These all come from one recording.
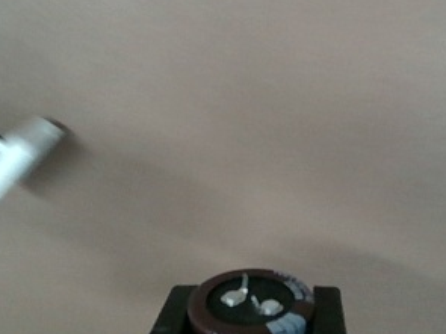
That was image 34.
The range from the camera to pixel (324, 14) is 19.5 cm.
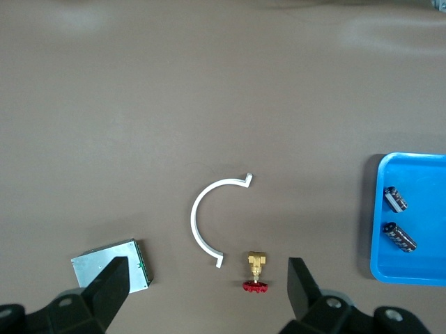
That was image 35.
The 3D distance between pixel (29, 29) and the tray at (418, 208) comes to 88.5 cm.
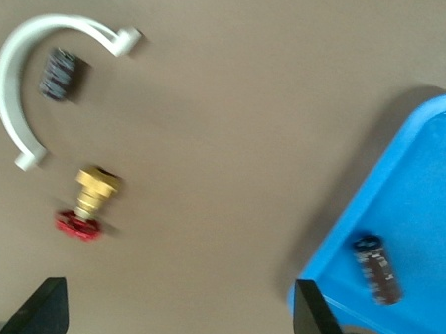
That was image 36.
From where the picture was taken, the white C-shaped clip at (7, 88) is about 39.3 cm away.
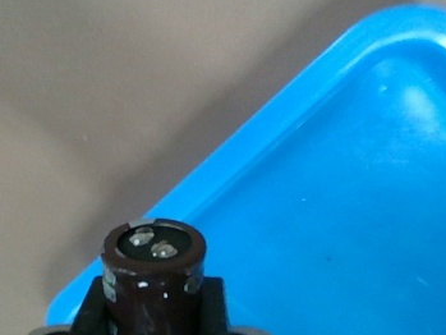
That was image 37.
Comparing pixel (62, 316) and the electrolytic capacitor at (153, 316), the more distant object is pixel (62, 316).
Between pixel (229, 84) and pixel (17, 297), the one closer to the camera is pixel (229, 84).
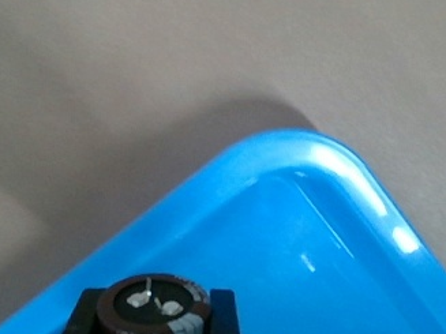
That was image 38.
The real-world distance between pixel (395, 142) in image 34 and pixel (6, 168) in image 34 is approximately 12.9 cm.
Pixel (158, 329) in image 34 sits 14.3 cm from the camera.
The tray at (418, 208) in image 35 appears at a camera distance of 56.1 cm.
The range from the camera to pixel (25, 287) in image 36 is 49.4 cm.
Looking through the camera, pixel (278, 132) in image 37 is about 21.5 cm away.
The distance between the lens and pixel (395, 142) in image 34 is 20.5 cm.
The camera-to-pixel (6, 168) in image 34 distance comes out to 19.0 cm.
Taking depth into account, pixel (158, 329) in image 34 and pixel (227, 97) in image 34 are 8.9 cm apart.
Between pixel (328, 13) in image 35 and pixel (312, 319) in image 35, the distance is 61.7 cm.
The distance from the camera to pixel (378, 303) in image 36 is 40.4 cm.
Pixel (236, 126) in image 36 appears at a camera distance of 37.6 cm.
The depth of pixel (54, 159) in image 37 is 26.4 cm.
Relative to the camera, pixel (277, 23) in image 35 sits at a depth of 55.0 cm.
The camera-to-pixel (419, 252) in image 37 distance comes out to 26.2 cm.
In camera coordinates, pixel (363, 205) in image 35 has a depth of 56.2 cm.
